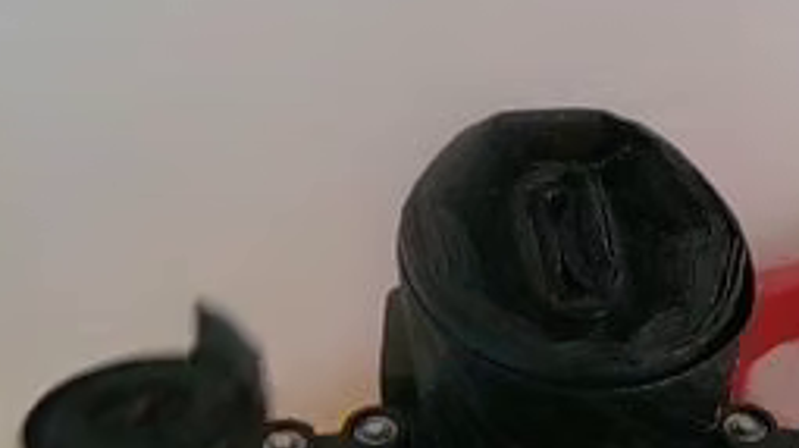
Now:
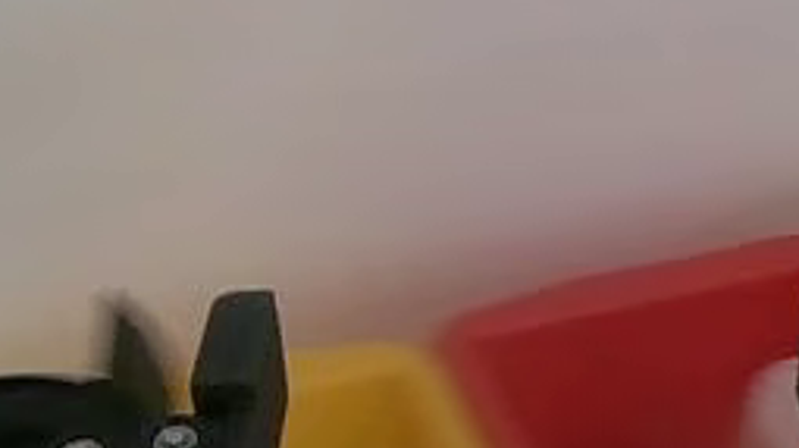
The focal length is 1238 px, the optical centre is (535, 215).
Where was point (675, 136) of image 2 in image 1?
[798, 137]
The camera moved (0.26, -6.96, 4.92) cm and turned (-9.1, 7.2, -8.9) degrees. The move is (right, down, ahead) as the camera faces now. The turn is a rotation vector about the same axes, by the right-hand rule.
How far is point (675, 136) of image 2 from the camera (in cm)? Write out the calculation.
Same point in image 1: (798, 137)
Lens distortion: small
Without the rotation = (798, 137) rotated by (9.1, -7.2, 8.9) degrees = (667, -30)
Disparity in y = -30 - 136 = -166 px
Pixels from centre = -30 - 215 = -245 px
Depth = (focal length * move down - pixels from centre * move ahead) / disparity = (1238 * (-6.96) - (-245) * 4.92) / (-166) = (-8616.48 - (-1205.4)) / (-166) = -7411.08 / (-166) = 44.6 cm
